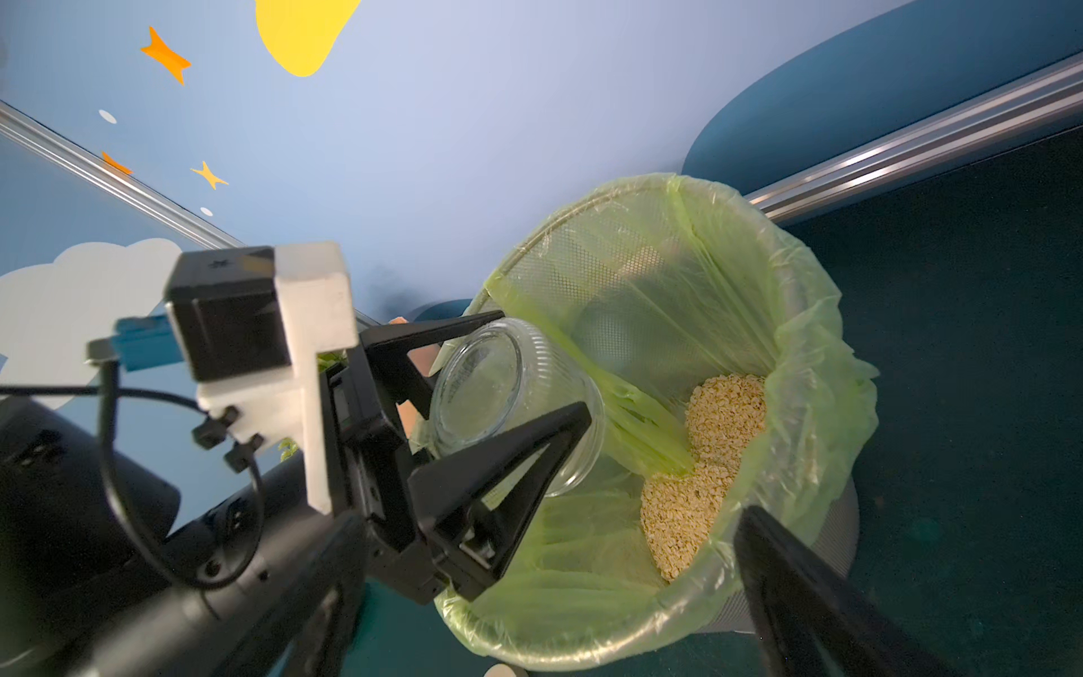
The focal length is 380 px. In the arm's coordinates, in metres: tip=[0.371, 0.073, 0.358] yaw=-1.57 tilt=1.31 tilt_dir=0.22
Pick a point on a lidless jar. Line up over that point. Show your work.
Lidless jar: at (516, 405)
Going straight down, the gripper lands at: (667, 584)
Offset right in the picture ≈ -0.049 m
Offset up in the picture ≈ 0.071 m
Picture right, in the arm's axes = (cos(yaw), sin(yaw)) = (cos(-1.57), sin(-1.57)) = (0.001, -1.000)
Picture up, in the arm's axes = (-sin(yaw), cos(yaw)) = (1.000, 0.001)
Move = offset right · picture right + offset up · picture up = -0.049 · (0.001, -1.000) + 0.071 · (1.000, 0.001) = (0.071, 0.049) m
New position = tip + move = (0.371, 0.073) + (0.071, 0.049) = (0.442, 0.122) m
Distance to move = √(0.071² + 0.049²) = 0.086 m
Lined up before the move (within 0.02 m)? 0.086 ≥ 0.02, so no
